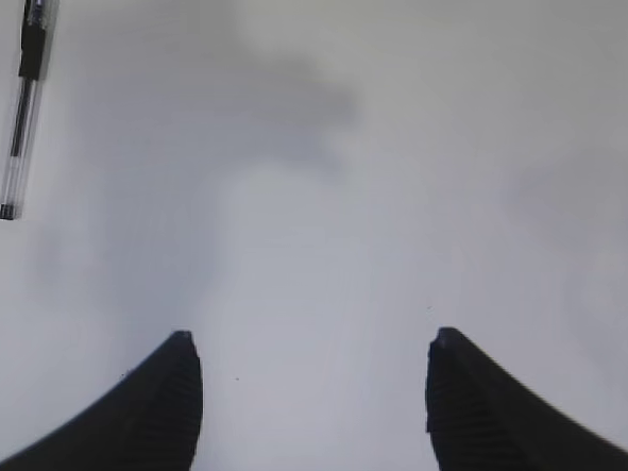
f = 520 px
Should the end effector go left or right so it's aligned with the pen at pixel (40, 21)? Left, judging by the image.
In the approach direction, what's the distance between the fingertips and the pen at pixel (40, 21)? Approximately 0.232 m.
